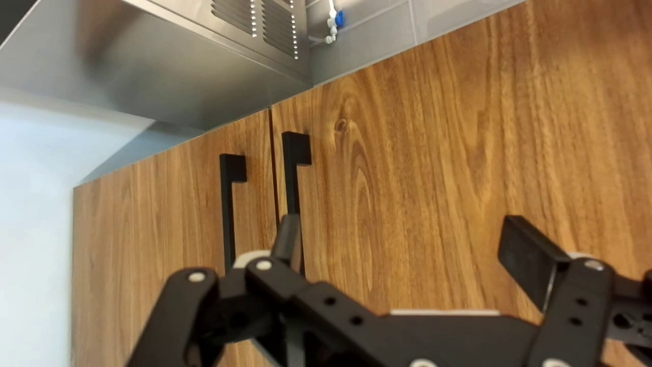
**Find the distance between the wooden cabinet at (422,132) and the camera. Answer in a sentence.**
Seen from the camera, the wooden cabinet at (422,132) lies at a depth of 329 mm.

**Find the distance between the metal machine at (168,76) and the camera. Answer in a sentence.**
Seen from the camera, the metal machine at (168,76) lies at a depth of 688 mm.

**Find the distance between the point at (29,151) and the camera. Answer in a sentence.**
Seen from the camera, the point at (29,151) lies at a depth of 765 mm.

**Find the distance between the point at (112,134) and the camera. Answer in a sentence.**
Seen from the camera, the point at (112,134) lies at a depth of 895 mm.

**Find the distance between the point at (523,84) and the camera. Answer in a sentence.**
Seen from the camera, the point at (523,84) lies at a depth of 283 mm.

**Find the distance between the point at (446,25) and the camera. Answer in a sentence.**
Seen from the camera, the point at (446,25) lies at a depth of 679 mm.

